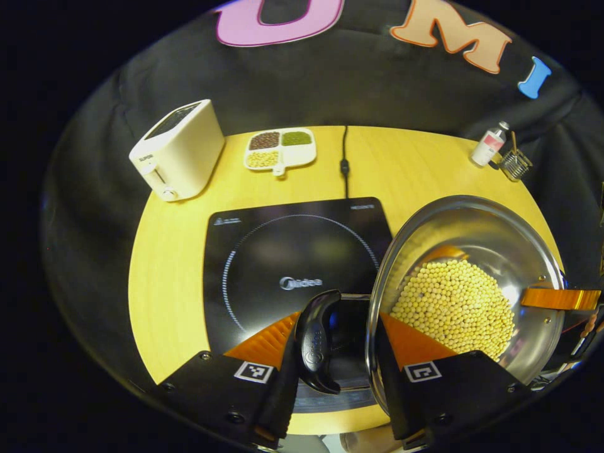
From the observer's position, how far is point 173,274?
288mm

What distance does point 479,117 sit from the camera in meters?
0.342

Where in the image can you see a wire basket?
[516, 165]

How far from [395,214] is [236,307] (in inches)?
12.05

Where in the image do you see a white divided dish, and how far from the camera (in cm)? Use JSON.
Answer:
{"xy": [280, 147], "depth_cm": 42.0}

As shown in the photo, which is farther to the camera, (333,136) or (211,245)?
(333,136)

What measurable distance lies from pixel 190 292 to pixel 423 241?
0.331m

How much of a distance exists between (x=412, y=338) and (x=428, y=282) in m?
0.109

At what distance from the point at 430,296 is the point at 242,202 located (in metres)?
0.335

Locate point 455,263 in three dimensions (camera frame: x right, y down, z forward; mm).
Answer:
(167, 47, 171)

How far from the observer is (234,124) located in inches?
17.58

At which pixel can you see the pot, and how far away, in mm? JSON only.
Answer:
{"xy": [470, 236], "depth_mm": 159}

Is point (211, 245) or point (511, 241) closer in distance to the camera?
point (511, 241)

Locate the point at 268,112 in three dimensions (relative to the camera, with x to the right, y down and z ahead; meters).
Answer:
(-0.098, -0.318, 0.424)

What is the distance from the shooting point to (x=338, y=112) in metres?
0.425

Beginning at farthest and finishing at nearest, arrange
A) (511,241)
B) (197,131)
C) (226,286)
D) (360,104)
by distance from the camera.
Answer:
(360,104), (197,131), (226,286), (511,241)

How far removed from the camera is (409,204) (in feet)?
1.128

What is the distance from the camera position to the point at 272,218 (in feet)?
0.887

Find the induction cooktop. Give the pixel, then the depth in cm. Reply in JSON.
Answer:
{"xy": [289, 251], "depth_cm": 24.6}

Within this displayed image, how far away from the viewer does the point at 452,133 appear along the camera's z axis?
1.436ft

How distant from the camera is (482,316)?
13.1cm
